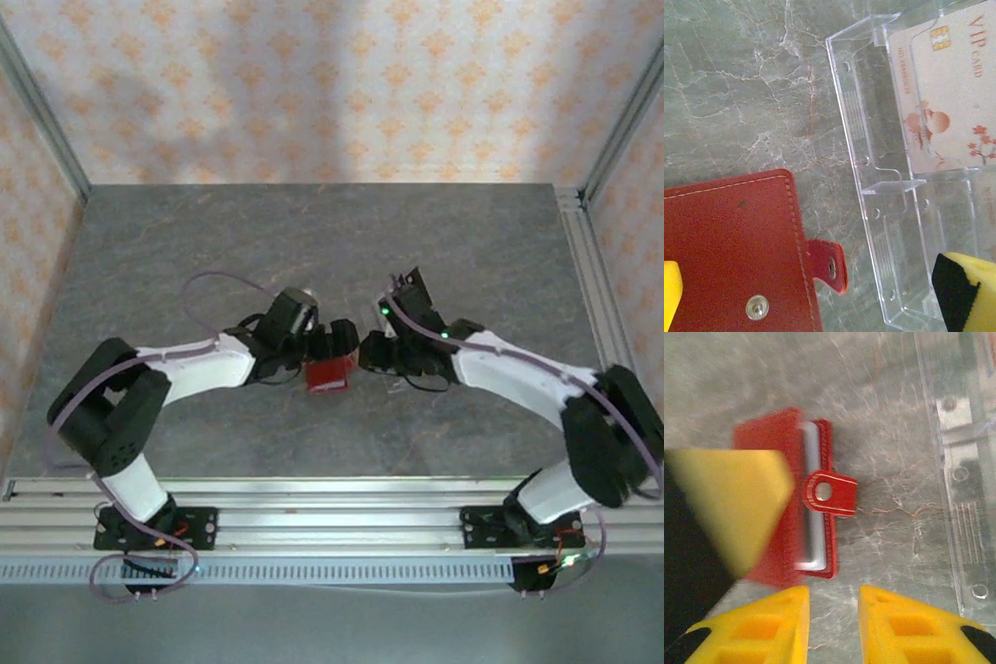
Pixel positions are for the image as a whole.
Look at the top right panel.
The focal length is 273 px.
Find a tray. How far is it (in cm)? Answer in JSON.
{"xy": [862, 138], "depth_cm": 18.2}
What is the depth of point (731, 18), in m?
0.133
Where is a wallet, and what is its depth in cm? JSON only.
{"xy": [702, 241], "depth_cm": 9.8}
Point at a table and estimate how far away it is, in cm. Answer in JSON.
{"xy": [687, 83], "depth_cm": 12.1}
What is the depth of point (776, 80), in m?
0.147
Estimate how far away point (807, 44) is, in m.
0.159
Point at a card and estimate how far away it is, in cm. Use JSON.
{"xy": [957, 90], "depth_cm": 15.2}
